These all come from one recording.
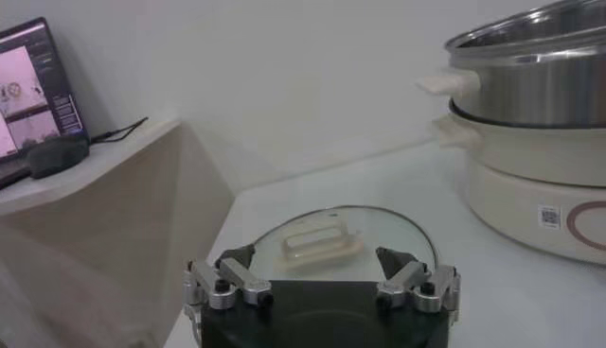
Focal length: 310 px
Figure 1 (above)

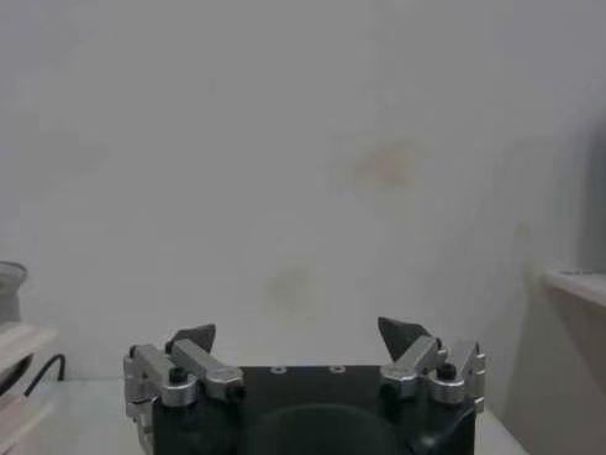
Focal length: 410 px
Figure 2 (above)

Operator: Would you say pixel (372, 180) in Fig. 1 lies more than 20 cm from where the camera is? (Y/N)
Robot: Y
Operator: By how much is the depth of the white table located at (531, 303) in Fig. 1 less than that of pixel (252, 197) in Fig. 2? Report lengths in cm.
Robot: 30.7 cm
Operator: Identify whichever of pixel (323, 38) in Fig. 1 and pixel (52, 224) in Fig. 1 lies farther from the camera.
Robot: pixel (52, 224) in Fig. 1
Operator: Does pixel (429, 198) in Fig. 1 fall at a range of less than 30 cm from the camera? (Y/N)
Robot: N
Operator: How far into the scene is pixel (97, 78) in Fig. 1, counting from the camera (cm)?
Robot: roughly 66.4 cm
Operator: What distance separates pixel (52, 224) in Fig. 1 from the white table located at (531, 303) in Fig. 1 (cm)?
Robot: roughly 103.2 cm
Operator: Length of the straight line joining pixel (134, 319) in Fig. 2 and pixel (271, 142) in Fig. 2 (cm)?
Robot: roughly 33.9 cm
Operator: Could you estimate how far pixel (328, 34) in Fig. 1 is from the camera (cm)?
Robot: roughly 59.3 cm
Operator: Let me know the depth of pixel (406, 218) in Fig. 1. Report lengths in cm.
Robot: roughly 44.7 cm
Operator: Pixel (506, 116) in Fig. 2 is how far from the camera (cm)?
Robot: roughly 60.1 cm
